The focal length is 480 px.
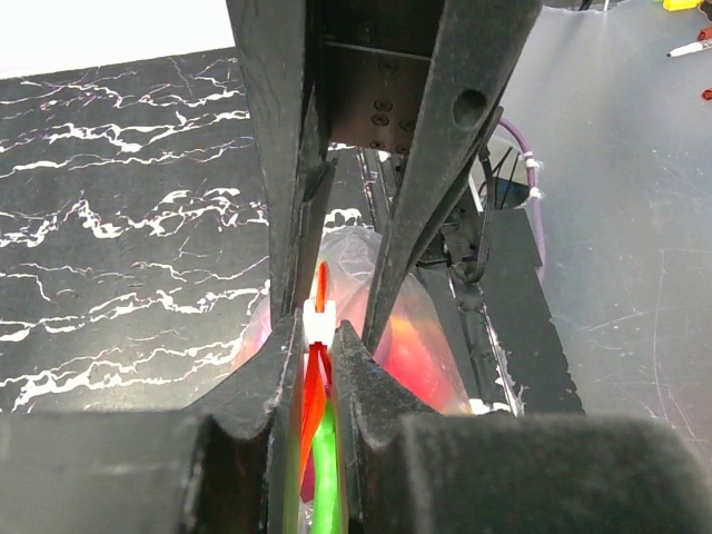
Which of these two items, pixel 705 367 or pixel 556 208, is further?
pixel 556 208

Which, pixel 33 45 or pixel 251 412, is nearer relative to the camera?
pixel 251 412

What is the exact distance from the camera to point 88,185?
485mm

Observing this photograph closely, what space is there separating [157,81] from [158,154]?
0.368 ft

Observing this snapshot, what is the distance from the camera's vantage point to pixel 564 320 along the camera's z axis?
423mm

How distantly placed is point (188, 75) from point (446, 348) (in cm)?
42.9

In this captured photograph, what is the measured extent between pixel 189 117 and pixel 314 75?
450mm

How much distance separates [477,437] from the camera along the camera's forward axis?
0.033 metres

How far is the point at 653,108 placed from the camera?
53.7 cm

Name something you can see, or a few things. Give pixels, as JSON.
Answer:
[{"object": "red-orange zipper", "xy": [312, 389]}]

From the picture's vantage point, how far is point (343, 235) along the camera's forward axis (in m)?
0.455

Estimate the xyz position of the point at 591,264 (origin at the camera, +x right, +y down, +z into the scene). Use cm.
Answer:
(21.3, -0.2, 44.9)

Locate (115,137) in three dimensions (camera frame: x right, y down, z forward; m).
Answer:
(-0.266, -0.143, 0.514)

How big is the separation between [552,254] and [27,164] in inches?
21.56

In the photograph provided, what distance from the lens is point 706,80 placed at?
55.5cm

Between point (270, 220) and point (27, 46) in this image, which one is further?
point (27, 46)

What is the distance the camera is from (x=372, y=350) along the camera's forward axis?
0.153 m

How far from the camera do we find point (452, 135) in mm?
123
